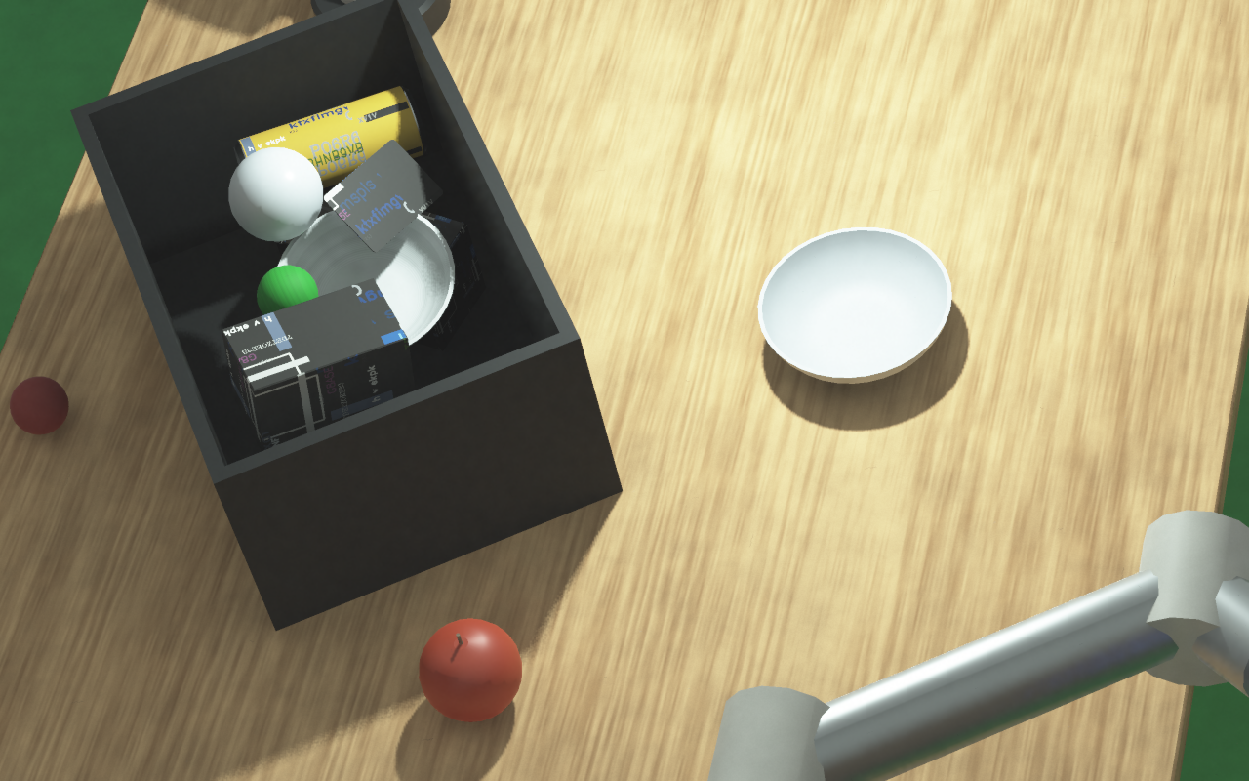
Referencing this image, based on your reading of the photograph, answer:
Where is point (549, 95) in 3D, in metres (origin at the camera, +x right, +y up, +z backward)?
(-0.057, 0.227, -2.781)

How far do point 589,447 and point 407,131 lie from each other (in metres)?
0.299

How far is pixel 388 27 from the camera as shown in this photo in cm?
265.1

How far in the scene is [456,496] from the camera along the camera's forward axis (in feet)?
8.103

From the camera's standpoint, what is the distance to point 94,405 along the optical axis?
8.732ft

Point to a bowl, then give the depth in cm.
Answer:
[855, 305], 259.4 cm

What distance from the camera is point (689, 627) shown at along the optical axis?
8.030 ft

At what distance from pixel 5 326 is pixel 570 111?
133.4cm

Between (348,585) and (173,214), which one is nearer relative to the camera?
(348,585)

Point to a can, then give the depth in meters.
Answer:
(346,134), 2.617 meters

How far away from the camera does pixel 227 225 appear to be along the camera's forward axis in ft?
8.977

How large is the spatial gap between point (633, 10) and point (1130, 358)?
1.744 feet

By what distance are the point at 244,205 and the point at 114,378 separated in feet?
0.706

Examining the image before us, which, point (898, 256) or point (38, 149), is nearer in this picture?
point (898, 256)

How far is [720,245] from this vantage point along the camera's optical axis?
265.6cm

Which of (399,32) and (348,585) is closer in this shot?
(348,585)

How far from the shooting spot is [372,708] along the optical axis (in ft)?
8.037

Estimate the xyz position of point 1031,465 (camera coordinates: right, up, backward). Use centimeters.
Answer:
(28.0, -5.1, -248.4)

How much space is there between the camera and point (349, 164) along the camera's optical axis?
2623 mm
